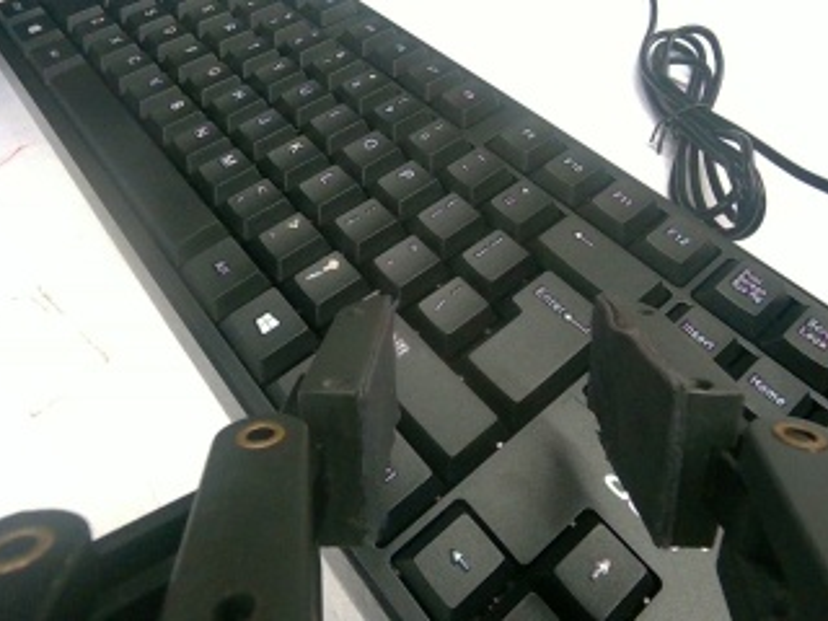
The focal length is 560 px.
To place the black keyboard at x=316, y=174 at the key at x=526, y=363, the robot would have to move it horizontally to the right in the image.
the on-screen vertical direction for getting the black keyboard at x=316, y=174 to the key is down
